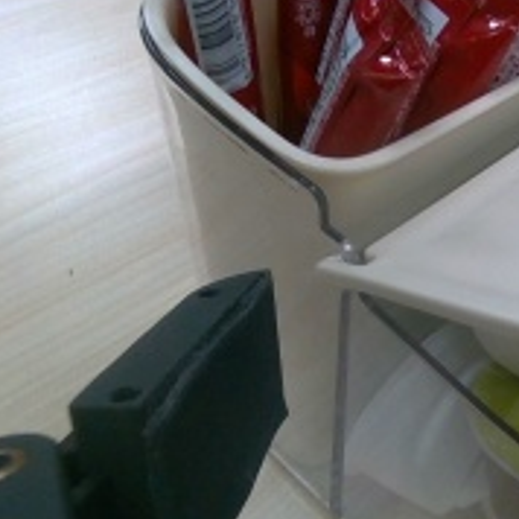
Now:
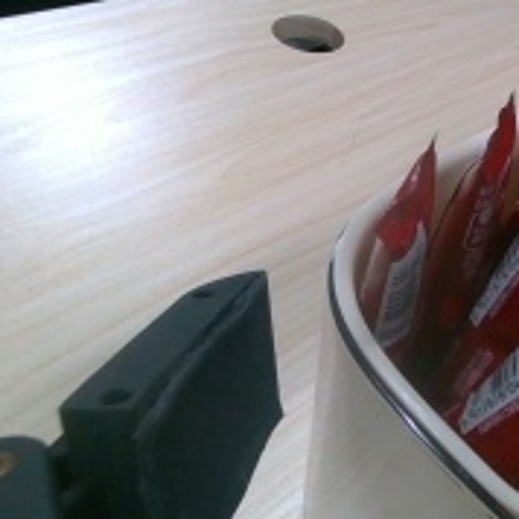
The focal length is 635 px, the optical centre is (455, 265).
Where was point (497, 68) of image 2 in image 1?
out of view
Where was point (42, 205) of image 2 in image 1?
out of view
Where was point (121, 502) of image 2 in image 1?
on the gripper
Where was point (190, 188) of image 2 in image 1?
[119, 86]
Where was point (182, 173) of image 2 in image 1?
[110, 73]
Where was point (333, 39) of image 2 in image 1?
out of view
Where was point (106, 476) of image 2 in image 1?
on the gripper
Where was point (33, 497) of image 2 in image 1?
on the gripper
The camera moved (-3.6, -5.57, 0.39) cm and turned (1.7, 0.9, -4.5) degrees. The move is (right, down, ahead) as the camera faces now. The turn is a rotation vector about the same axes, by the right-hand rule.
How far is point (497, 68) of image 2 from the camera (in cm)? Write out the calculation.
Match in image 1: out of view, so can't triangulate
Depth by eye ≈ 47.4 cm
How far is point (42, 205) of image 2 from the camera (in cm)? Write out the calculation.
Match in image 1: out of view, so can't triangulate
Depth by eye ≈ 28.4 cm
